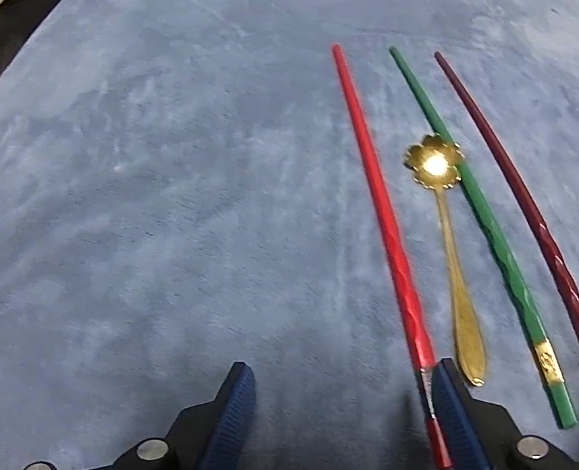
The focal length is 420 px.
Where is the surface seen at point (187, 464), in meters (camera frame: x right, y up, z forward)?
(-0.022, -0.046, 0.074)

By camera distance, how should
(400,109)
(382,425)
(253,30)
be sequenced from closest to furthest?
(382,425) → (400,109) → (253,30)

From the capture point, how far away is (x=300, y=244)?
17.6cm

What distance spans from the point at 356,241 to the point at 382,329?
0.131 feet

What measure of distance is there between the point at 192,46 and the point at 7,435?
0.809ft

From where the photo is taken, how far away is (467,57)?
0.25m

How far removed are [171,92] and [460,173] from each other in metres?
0.17

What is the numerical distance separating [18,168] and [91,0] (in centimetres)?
20.7

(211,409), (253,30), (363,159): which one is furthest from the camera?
(253,30)

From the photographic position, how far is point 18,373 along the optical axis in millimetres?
147

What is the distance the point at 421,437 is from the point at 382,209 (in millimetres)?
98

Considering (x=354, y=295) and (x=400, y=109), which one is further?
(x=400, y=109)

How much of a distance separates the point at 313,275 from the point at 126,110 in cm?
14.9

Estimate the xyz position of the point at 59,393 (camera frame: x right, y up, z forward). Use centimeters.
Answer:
(-9.7, -6.2, 14.3)

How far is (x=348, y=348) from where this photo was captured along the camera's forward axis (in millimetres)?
152

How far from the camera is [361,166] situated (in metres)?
0.20

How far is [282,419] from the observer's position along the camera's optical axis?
5.47 inches

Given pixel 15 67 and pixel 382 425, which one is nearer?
pixel 382 425

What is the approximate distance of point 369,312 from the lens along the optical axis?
0.16 m

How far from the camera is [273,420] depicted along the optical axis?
0.14 m

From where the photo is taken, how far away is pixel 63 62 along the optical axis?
0.26 meters

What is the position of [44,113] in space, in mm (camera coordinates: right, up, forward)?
(-161, 80, 229)

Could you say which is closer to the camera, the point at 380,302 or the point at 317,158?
the point at 380,302
